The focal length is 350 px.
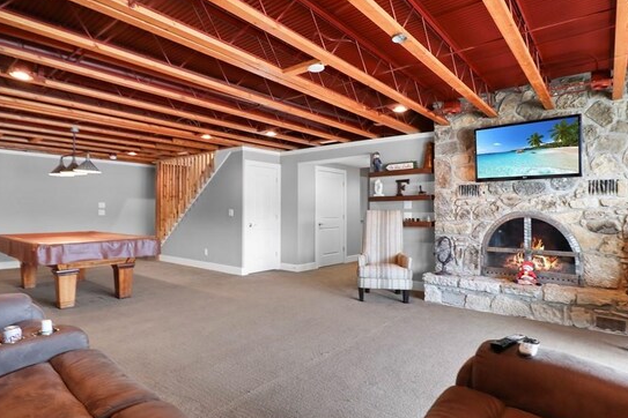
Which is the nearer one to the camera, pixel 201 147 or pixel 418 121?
pixel 418 121

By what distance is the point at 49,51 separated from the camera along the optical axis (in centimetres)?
291

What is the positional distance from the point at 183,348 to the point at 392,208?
3.70m

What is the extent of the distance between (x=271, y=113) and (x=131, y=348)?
3221mm

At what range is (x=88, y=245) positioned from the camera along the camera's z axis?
4.48m

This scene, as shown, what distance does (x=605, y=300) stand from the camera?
3.45 metres

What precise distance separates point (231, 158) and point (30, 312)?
5128mm

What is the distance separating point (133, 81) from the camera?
3358 mm

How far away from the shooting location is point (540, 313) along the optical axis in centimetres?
383

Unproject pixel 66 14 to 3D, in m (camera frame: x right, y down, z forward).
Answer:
(-1.75, -1.38, 2.52)

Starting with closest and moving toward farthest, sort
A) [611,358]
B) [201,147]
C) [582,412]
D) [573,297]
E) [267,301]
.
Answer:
[582,412]
[611,358]
[573,297]
[267,301]
[201,147]

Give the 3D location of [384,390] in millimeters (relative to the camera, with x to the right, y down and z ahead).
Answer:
(481, 1237, 2356)

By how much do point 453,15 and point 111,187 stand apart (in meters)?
8.58

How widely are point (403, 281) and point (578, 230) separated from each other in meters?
2.05

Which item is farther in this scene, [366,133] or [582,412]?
[366,133]

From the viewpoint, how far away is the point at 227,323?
377 centimetres

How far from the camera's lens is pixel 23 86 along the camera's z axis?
3723 millimetres

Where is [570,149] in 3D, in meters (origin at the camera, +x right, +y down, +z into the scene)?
(2.86, -0.66, 3.85)

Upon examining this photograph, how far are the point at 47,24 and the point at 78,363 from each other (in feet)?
7.25

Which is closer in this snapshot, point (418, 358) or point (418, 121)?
point (418, 358)

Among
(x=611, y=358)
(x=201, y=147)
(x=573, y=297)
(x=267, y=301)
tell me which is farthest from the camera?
(x=201, y=147)

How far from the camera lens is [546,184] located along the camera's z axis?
407cm

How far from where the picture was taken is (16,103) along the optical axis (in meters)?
4.00
